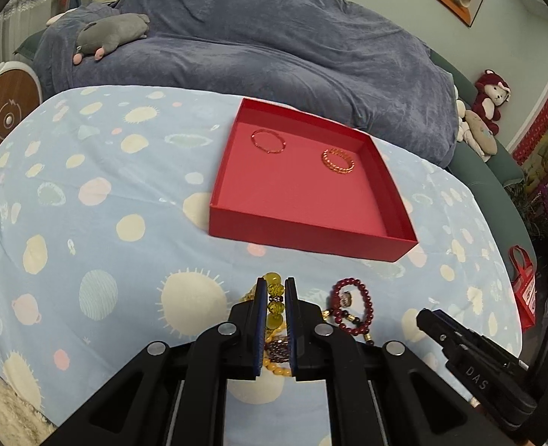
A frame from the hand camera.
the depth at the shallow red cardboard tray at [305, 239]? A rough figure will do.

234 mm.

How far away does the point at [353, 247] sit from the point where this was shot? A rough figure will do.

247 mm.

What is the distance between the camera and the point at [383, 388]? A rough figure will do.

53 mm.

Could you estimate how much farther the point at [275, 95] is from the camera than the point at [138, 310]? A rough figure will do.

621 mm.

